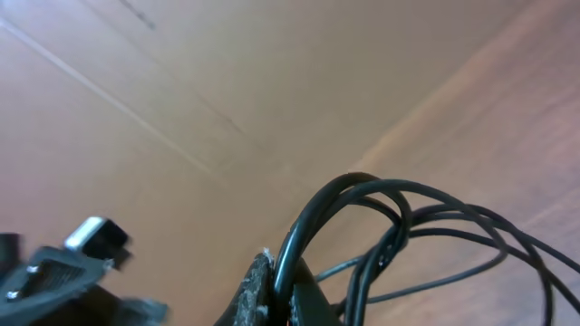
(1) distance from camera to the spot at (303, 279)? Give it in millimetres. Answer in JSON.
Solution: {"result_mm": 74}
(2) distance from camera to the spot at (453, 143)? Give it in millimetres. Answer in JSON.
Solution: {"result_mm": 483}
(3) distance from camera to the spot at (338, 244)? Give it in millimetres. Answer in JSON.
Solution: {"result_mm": 552}
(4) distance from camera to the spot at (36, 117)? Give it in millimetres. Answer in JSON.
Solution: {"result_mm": 655}
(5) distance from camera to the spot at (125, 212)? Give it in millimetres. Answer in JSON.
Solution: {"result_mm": 766}
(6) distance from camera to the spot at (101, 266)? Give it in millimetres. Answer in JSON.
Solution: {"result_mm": 223}
